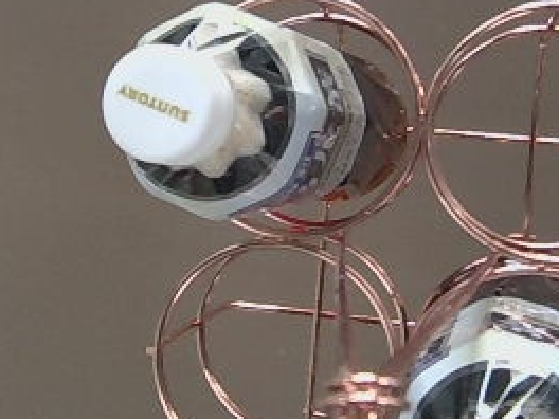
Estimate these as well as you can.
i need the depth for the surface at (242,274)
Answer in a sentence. In camera coordinates, the surface at (242,274) has a depth of 57.3 cm.
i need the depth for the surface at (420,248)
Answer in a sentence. In camera coordinates, the surface at (420,248) has a depth of 56.6 cm.
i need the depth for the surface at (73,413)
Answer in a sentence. In camera coordinates, the surface at (73,413) has a depth of 58.3 cm.
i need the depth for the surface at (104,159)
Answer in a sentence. In camera coordinates, the surface at (104,159) has a depth of 57.6 cm.
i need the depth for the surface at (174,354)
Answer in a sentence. In camera coordinates, the surface at (174,354) has a depth of 57.7 cm.
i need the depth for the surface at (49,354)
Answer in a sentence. In camera coordinates, the surface at (49,354) has a depth of 58.3 cm.
